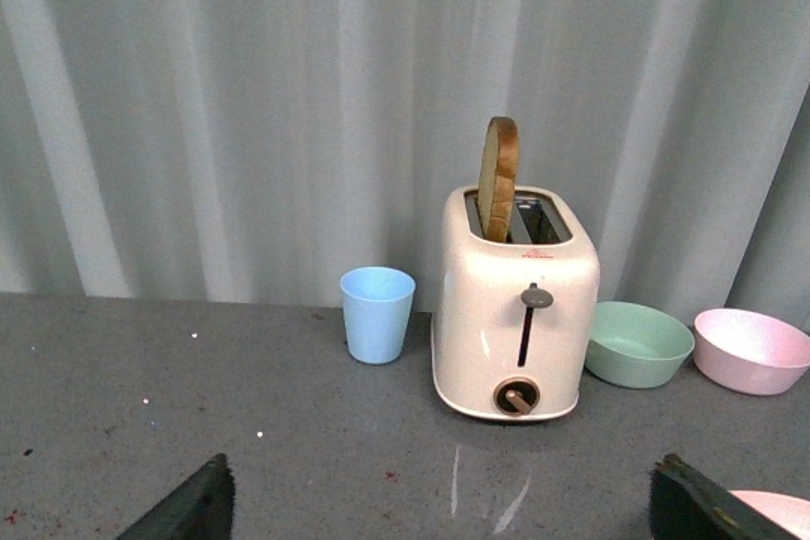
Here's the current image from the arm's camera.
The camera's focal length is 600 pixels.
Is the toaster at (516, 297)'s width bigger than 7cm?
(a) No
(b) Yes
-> (b)
